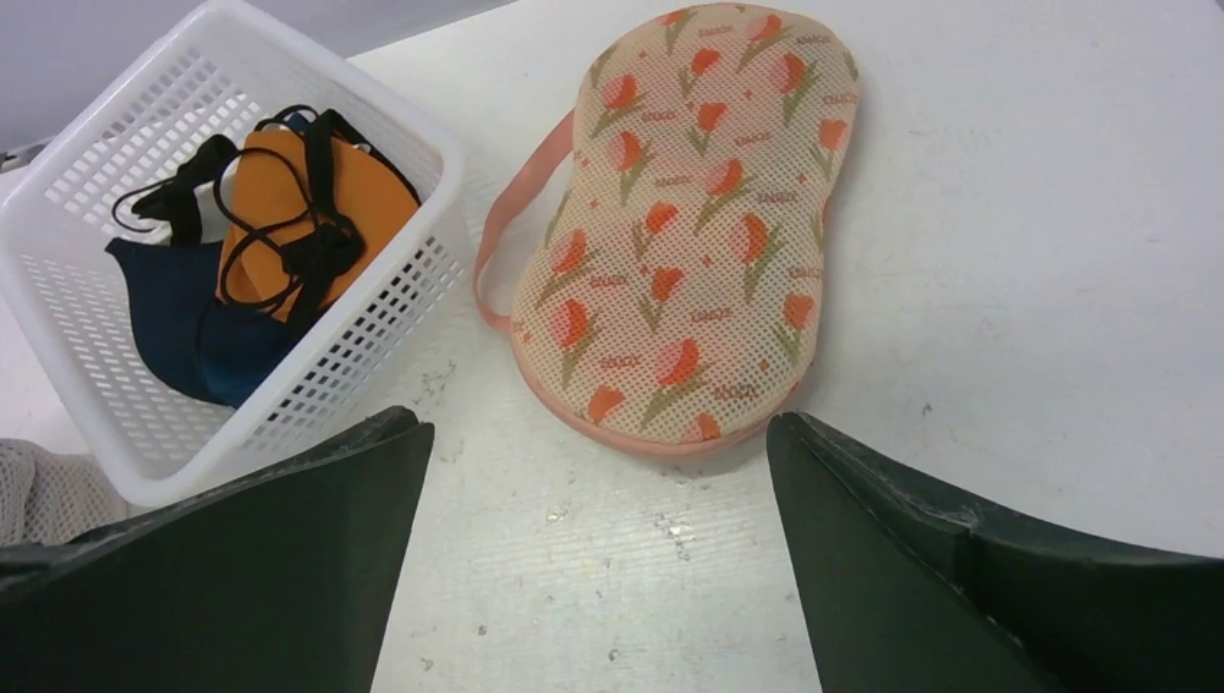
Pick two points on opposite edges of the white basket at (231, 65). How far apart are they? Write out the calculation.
True span ≈ 27.0 cm
Opposite edges: (61, 394), (404, 101)
Apparent span = √((404 - 61)² + (394 - 101)²) = 451 px
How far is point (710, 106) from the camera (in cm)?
40.1
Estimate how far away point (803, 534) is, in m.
0.125
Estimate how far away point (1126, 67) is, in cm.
37.1
